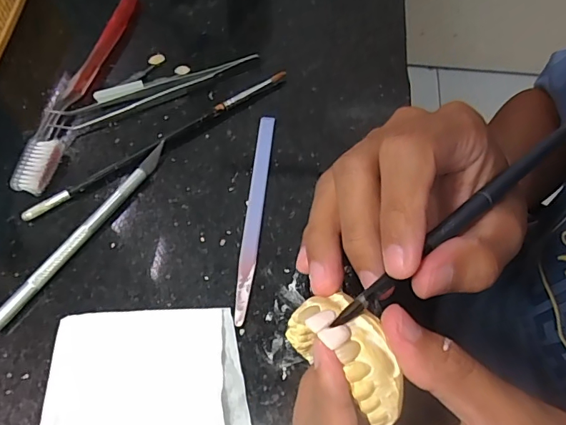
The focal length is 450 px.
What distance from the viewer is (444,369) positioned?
0.490 feet

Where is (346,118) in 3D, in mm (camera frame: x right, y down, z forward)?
(43, -64, 308)

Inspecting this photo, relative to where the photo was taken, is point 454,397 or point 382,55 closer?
point 454,397

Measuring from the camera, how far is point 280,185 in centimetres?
27.9

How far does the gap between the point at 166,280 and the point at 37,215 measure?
89 mm

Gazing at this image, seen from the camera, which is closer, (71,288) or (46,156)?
(71,288)

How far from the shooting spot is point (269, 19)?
0.35m

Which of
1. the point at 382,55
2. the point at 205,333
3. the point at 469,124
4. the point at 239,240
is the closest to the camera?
the point at 469,124

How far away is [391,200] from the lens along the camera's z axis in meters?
0.16

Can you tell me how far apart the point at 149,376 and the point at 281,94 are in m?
0.20

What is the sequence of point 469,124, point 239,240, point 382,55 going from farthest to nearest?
point 382,55 → point 239,240 → point 469,124

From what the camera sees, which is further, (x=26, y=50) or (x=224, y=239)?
(x=26, y=50)

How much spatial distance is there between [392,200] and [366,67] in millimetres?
196

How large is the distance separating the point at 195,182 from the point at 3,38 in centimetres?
19.3

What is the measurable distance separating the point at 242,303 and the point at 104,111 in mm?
164

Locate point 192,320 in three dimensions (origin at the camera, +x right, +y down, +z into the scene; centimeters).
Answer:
(-4.7, 5.6, 23.5)

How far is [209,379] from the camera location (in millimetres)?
220

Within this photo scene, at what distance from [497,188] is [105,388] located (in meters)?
0.20

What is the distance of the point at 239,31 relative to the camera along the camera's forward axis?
1.127ft

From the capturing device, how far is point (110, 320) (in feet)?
0.77

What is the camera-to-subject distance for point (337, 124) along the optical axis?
305 mm

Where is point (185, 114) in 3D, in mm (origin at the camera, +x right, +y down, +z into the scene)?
(-66, -66, 308)

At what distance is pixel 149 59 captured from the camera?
324mm
